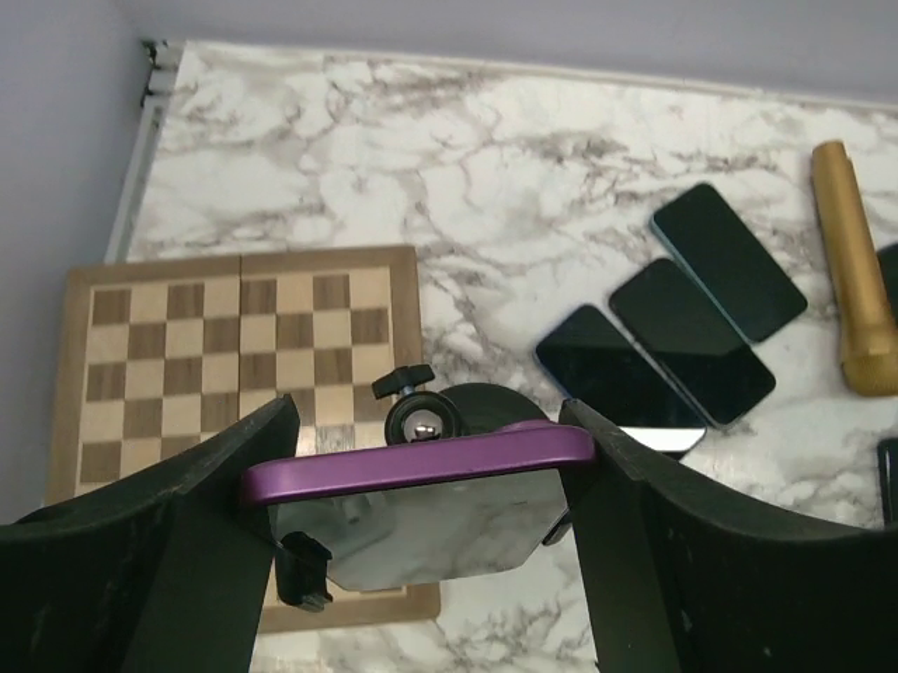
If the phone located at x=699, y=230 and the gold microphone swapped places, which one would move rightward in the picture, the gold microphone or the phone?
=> the phone
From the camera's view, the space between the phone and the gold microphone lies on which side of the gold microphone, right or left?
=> left
